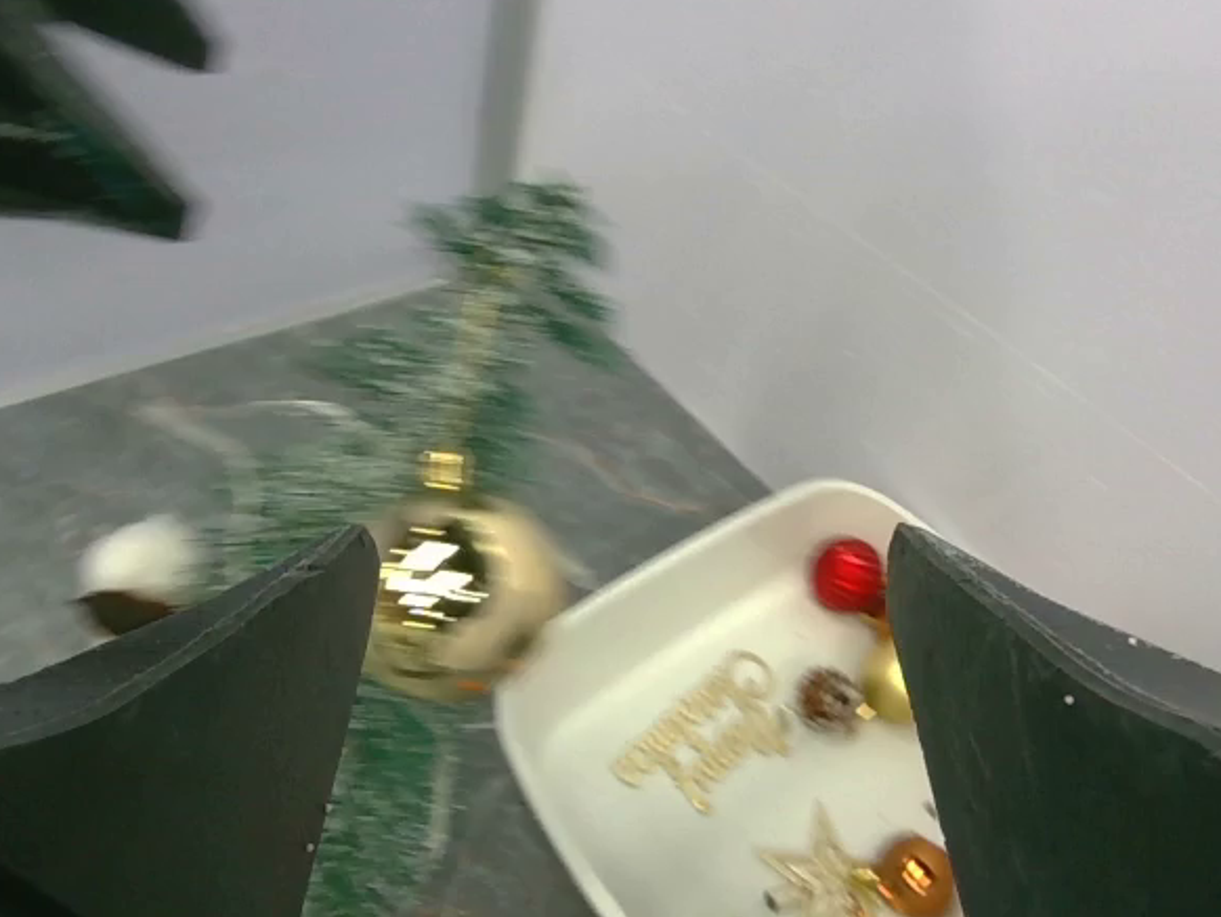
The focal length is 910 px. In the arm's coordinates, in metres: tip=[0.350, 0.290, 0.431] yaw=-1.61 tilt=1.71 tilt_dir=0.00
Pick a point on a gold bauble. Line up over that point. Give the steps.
Gold bauble: at (452, 592)
Going straight down, the gripper lands: below the picture
Offset right in the picture: about -0.030 m
Offset up in the picture: about 0.042 m
Picture right, in the arm's axes = (cos(yaw), sin(yaw)) = (cos(-1.61), sin(-1.61)) = (-0.039, -0.999)
Picture up, in the arm's axes = (-sin(yaw), cos(yaw)) = (0.999, -0.039)
Move = offset right * picture right + offset up * picture up = -0.030 * (-0.039, -0.999) + 0.042 * (0.999, -0.039) = (0.043, 0.028) m
Goal = tip + move = (0.350, 0.290) + (0.043, 0.028) = (0.393, 0.318) m
Distance to move = sqrt(0.043^2 + 0.028^2) = 0.051 m
Lined up before the move (within 0.02 m)? 0.051 >= 0.02, so no
